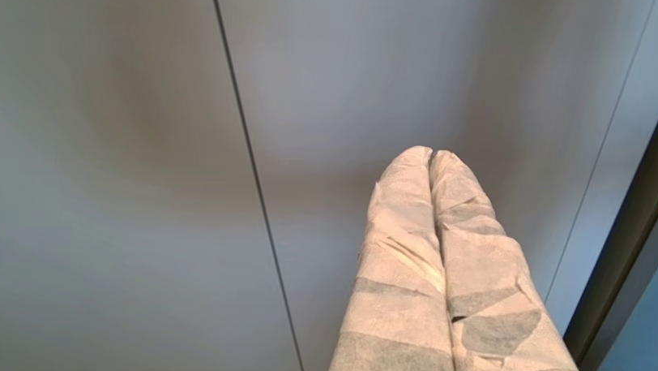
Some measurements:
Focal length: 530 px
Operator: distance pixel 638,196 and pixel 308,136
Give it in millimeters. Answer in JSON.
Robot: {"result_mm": 511}
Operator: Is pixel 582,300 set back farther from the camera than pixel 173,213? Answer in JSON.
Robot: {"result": true}
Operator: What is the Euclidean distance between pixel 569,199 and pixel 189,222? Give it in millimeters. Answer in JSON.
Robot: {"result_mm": 543}
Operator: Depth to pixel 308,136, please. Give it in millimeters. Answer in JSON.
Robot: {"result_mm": 639}
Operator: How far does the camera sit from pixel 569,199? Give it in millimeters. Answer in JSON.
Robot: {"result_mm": 744}
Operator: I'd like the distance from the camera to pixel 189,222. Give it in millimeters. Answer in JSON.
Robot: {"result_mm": 737}
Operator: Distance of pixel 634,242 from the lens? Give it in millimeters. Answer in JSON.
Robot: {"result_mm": 778}
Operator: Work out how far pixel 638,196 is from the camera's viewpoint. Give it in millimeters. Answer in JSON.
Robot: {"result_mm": 752}
